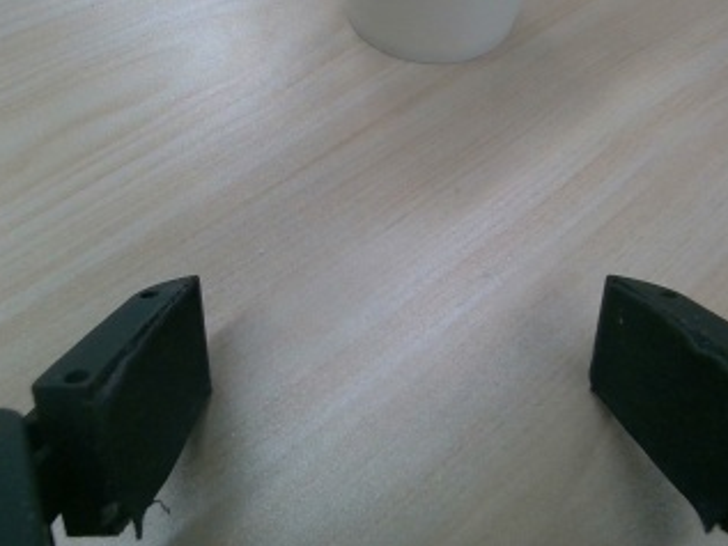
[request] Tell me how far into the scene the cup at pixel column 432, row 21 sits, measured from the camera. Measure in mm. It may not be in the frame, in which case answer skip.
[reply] Approximately 150 mm.
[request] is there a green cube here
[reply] no
